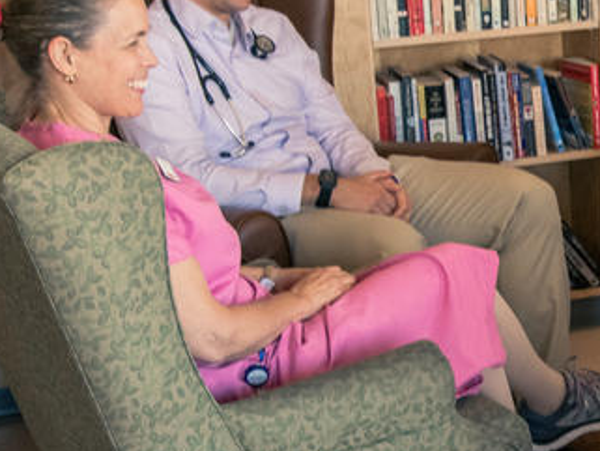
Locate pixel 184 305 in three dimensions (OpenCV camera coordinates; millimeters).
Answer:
(-159, 111, 2637)

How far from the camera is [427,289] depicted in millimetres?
2930

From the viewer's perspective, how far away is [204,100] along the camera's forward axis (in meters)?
3.94

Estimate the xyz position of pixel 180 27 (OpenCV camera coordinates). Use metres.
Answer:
(-0.25, -0.41, 3.94)

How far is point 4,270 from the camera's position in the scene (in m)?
2.46

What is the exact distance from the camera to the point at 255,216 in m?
3.81

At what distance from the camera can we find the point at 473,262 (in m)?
3.00

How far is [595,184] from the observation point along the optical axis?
495 centimetres

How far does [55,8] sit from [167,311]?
24.8 inches

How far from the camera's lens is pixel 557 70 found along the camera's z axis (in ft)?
16.2

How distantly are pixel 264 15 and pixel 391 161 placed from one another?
0.43 metres

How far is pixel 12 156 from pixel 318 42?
2056 millimetres

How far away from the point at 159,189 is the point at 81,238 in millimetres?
123

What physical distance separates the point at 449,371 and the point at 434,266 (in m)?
0.33

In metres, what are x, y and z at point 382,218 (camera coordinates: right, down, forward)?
(0.17, -0.02, 3.86)

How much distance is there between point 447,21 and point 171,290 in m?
2.44

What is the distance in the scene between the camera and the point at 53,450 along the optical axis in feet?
9.16

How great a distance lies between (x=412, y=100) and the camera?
4749mm
